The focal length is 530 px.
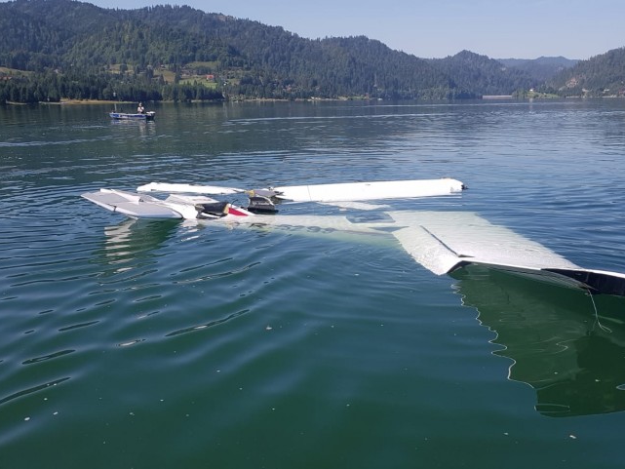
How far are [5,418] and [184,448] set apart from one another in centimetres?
326

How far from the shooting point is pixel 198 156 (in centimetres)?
4831

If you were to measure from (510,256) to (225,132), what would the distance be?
214 ft

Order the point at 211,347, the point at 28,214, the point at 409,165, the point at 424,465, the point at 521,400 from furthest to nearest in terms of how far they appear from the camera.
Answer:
the point at 409,165, the point at 28,214, the point at 211,347, the point at 521,400, the point at 424,465

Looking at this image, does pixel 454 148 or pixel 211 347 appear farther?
pixel 454 148

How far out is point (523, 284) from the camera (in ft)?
48.6

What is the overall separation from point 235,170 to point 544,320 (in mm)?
30261

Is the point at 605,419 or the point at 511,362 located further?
the point at 511,362

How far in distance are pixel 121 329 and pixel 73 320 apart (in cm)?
140

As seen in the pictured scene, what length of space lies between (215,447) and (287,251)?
33.6 feet

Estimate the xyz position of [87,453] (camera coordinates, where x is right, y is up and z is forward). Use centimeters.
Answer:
(-337, -329, 822)

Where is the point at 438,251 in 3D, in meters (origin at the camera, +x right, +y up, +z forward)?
(3.86, -0.51, 16.04)

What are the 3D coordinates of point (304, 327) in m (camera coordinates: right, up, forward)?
(-0.17, -2.13, 12.27)

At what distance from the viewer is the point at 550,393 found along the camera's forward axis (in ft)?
30.4

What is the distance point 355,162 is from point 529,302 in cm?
3022

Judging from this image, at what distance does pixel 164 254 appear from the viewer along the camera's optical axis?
719 inches

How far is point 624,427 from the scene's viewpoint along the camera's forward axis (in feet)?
26.7

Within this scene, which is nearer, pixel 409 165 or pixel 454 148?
pixel 409 165

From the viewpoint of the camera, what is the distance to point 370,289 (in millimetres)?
14301

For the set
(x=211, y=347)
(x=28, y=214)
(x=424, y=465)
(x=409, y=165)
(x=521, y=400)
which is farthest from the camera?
(x=409, y=165)

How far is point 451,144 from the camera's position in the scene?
54876mm

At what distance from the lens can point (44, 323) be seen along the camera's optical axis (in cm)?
1285

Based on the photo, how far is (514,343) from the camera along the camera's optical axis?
440 inches
